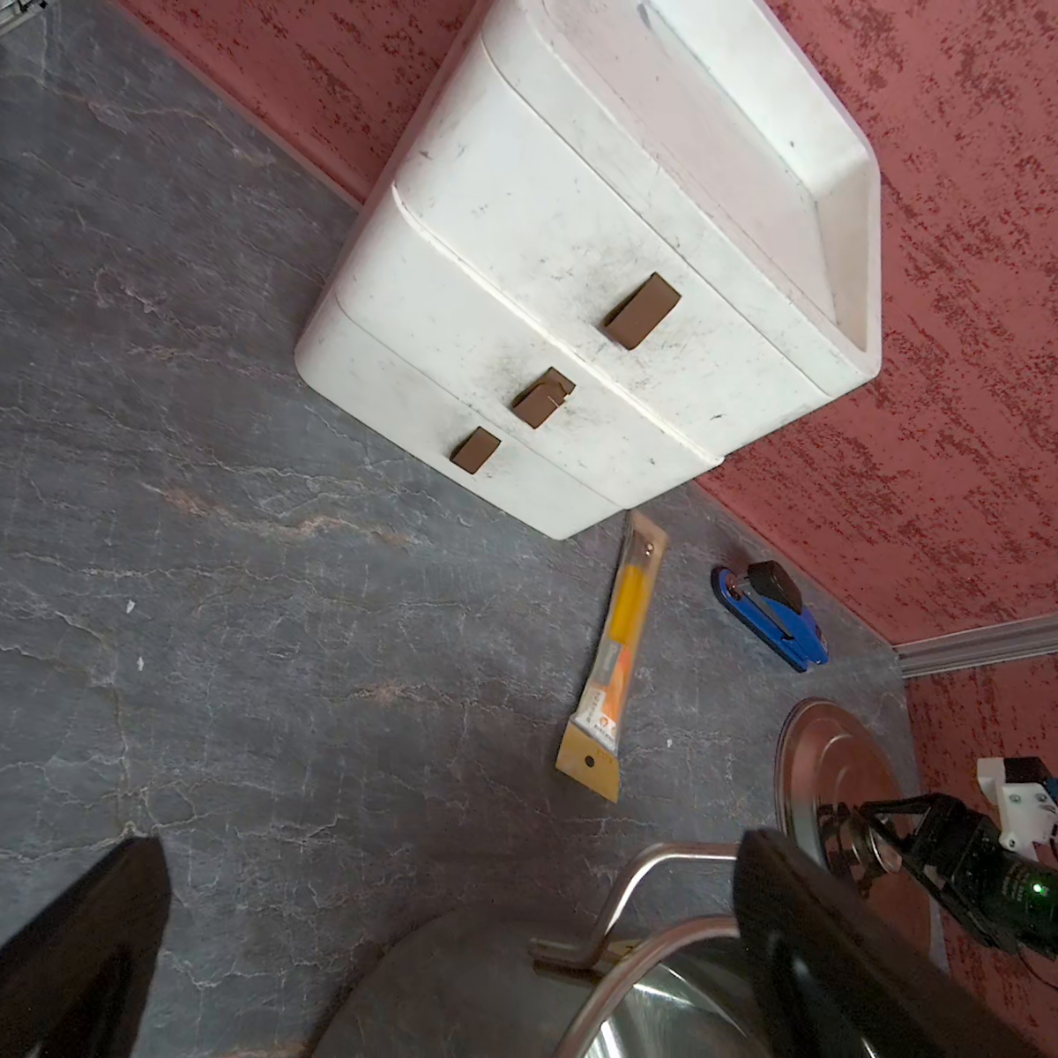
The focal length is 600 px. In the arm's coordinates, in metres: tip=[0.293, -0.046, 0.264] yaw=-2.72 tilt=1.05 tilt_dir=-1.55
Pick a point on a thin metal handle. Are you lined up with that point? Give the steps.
Thin metal handle: pixel (577, 957)
Spot straight below the gripper: (156, 845)
Gap right in the image ≈ 0.137 m
Gap up in the image ≈ -0.037 m
Image right, in the arm's axes = (cos(yaw), sin(yaw)) = (cos(-2.72), sin(-2.72)) = (-0.912, -0.409)
Image up, in the arm's axes = (-sin(yaw), cos(yaw)) = (0.409, -0.912)
Move = gap right × image right + gap up × image up = 0.137 × (-0.912, -0.409) + (-0.037) × (0.409, -0.912) = (-0.140, -0.022) m
Target = tip + move = (0.293, -0.046) + (-0.140, -0.022) = (0.153, -0.068) m
Distance to move = √((-0.140)² + (-0.022)²) = 0.142 m
Lined up (within 0.02 m)? 0.142 ≥ 0.02, so no
